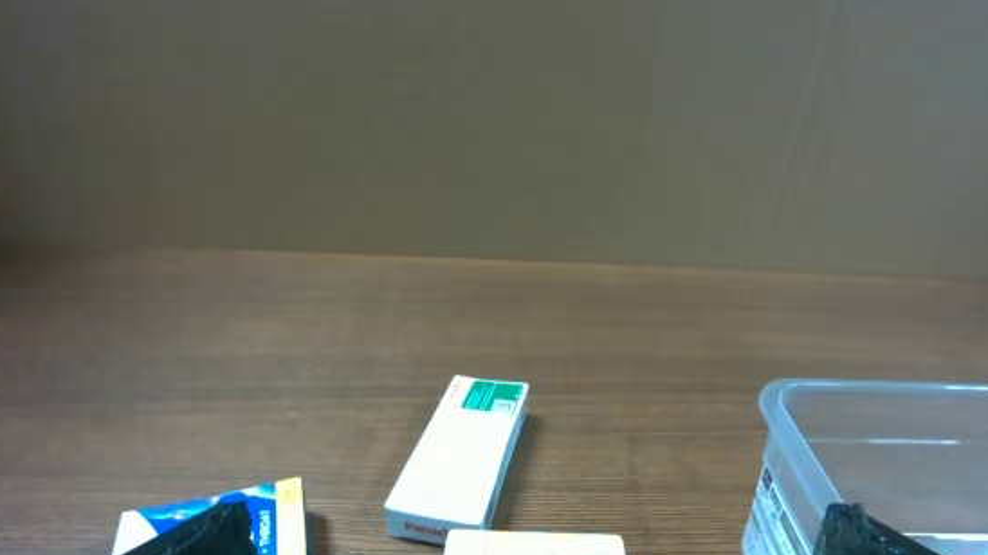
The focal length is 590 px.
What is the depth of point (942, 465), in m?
0.30
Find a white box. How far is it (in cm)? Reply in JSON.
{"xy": [448, 489], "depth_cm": 30.0}
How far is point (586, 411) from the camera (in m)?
0.41
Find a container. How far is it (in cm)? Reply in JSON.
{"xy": [972, 462], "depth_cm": 29.7}
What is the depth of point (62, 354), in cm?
43.0
